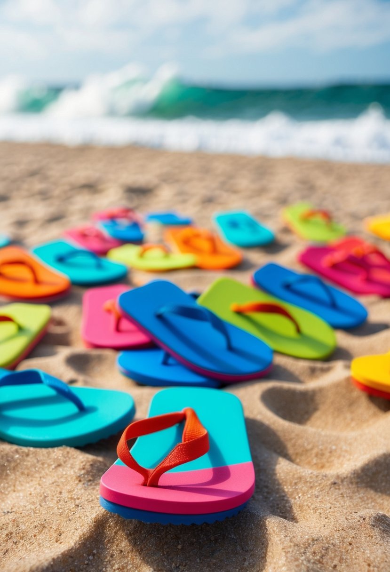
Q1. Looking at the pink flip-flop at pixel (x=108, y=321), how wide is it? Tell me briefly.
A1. Looks like 0.094 meters.

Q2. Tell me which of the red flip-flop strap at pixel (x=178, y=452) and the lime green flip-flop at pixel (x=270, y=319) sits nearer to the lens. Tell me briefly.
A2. The red flip-flop strap, I think.

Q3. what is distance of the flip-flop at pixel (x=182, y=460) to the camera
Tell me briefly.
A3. Roughly 0.638 meters from the viewpoint.

